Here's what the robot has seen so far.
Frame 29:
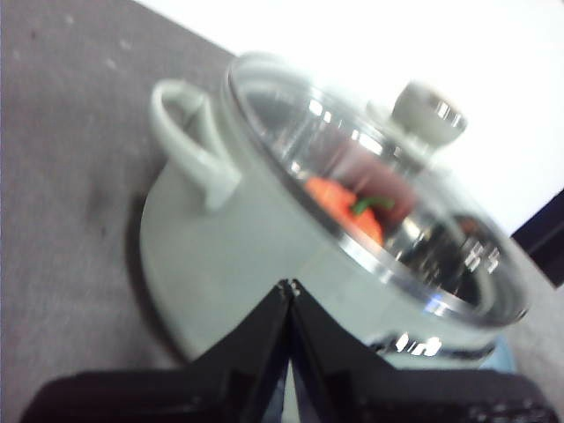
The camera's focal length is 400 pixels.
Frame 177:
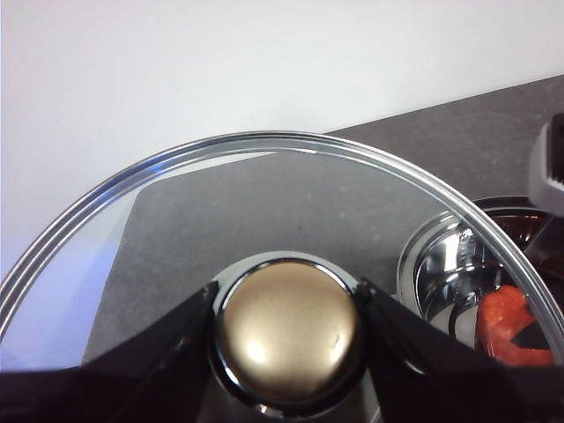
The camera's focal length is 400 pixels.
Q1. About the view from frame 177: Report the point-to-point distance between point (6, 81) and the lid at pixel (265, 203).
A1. 526 mm.

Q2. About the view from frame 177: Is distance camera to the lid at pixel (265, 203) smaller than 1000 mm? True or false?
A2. True.

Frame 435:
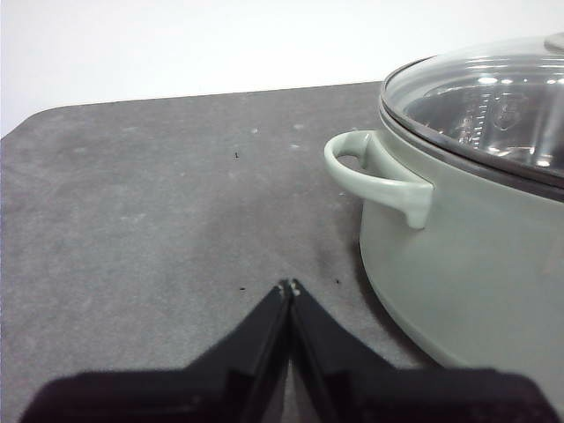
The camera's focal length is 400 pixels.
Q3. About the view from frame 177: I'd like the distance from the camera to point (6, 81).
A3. 736 mm.

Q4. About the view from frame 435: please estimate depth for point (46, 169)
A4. 496 mm.

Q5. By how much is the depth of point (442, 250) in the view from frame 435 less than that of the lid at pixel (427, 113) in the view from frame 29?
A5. 38 mm.

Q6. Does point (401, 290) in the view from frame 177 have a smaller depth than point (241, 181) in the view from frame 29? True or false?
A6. False.

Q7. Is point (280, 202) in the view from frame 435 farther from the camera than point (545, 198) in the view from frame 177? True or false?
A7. True.

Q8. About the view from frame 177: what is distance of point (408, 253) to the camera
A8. 417 mm.

